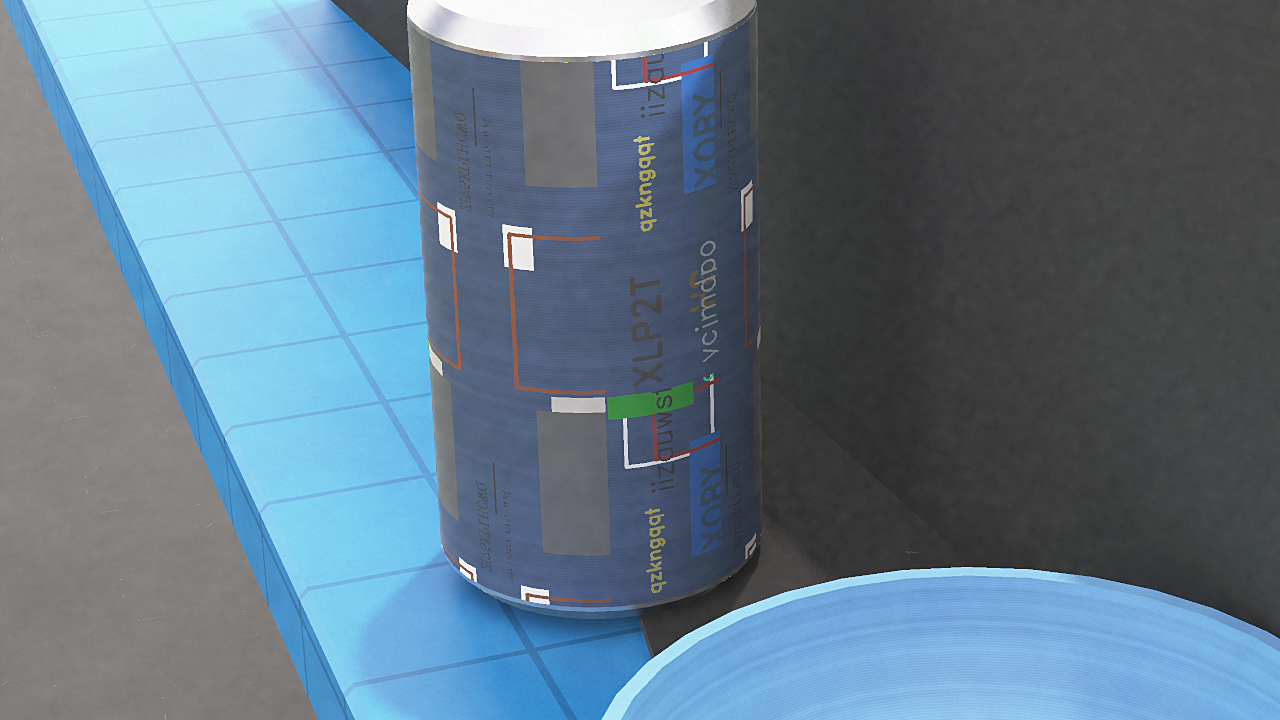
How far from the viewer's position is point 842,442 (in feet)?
2.043

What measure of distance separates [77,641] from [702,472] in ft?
6.087

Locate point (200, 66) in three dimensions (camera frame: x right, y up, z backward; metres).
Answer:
(-0.136, 0.091, -0.878)

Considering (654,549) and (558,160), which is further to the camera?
(654,549)

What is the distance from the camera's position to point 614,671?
546 millimetres

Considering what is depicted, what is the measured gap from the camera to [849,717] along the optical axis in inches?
19.26

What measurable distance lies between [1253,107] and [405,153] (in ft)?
1.280

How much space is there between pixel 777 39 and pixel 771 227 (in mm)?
46

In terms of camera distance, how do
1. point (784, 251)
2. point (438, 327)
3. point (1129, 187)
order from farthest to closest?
1. point (784, 251)
2. point (438, 327)
3. point (1129, 187)

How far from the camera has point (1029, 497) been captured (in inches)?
21.51

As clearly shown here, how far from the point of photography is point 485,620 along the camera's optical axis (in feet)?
1.854

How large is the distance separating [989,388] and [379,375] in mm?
175

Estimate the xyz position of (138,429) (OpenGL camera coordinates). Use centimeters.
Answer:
(-47.5, -6.6, -268.5)

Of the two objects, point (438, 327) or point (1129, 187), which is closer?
point (1129, 187)

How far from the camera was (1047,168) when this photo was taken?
0.515m

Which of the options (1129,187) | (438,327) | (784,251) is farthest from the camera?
(784,251)

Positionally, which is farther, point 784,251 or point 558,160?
point 784,251

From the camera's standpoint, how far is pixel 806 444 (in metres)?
0.625

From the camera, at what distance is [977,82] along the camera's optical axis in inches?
21.02

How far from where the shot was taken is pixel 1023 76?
1.697 ft

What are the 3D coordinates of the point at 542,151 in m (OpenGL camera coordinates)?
(-0.018, 0.038, -0.513)

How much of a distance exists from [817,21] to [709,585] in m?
0.122

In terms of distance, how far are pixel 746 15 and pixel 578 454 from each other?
0.291ft
